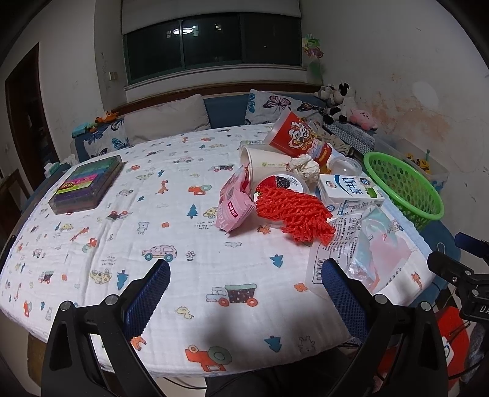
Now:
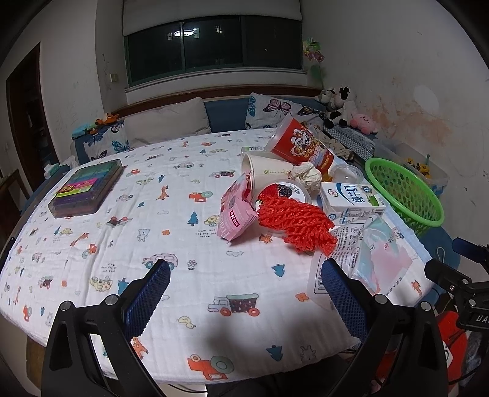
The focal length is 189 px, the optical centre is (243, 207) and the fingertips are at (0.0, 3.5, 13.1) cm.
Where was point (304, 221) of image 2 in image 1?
[301, 210]
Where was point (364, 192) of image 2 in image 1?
[363, 184]
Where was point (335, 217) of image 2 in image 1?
[334, 209]
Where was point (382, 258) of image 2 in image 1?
[381, 249]
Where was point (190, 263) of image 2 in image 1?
[189, 254]
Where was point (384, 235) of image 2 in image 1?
[382, 226]
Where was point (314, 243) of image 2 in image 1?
[311, 233]
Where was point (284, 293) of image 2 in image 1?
[282, 283]
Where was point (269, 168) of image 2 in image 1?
[267, 161]
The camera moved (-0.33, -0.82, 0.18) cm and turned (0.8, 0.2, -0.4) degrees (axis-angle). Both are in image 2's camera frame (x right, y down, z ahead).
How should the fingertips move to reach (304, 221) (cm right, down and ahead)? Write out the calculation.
Match in image 1: (301, 210)
Lens distortion: small
Without the rotation = (301, 210) rotated by (-0.8, -0.2, 0.4) degrees = (300, 213)
Disparity in y = 213 − 221 = -8 px, too small to triangulate
Estimated depth ≈ 20.0 cm
Right of the camera = (x − centre x) × depth / focal length = (304 − 243) × 20.0 / 189 = 6.5 cm
Down from the camera = (y − centre y) × depth / focal length = (221 − 207) × 20.0 / 189 = 1.5 cm
Offset = (right, down, depth) − fingertips = (6.5, 1.5, 20.0) − (0.0, 3.5, 13.1) = (6.5, -2.0, 6.9) cm
If I closed now, would that point be between the fingertips? no
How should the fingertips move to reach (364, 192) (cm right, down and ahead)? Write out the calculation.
Match in image 1: (363, 184)
Lens distortion: too large to triangulate
Estimated depth ≈ 26.7 cm
Right of the camera ≈ 20.2 cm
Down from the camera ≈ -2.6 cm
Offset = (right, down, depth) − fingertips = (20.2, -2.6, 26.7) − (0.0, 3.5, 13.1) = (20.2, -6.1, 13.6) cm
If I closed now, would that point be between the fingertips? no
